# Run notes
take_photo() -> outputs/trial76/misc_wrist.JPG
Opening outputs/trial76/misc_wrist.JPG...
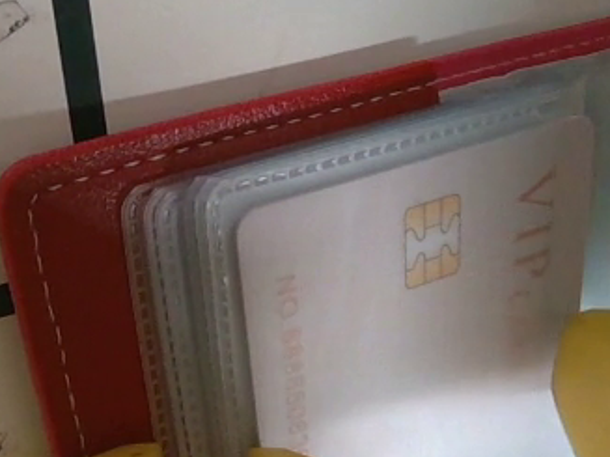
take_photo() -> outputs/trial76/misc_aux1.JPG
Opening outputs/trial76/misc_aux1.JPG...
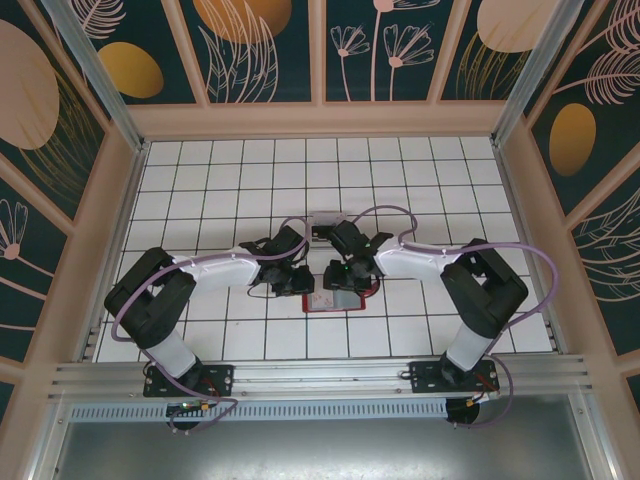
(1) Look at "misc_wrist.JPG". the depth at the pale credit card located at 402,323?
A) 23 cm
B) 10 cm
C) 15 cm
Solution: B
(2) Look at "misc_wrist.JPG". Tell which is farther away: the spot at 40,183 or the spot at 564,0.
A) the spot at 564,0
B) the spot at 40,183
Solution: A
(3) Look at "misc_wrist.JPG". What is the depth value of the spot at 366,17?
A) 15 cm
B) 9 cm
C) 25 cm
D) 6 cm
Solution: B
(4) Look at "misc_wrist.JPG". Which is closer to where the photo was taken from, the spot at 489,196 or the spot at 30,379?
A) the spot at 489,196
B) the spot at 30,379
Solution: B
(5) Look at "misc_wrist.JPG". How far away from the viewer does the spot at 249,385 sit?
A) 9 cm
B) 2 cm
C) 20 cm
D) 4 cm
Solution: A
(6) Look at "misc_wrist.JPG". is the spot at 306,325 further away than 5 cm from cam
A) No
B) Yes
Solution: B
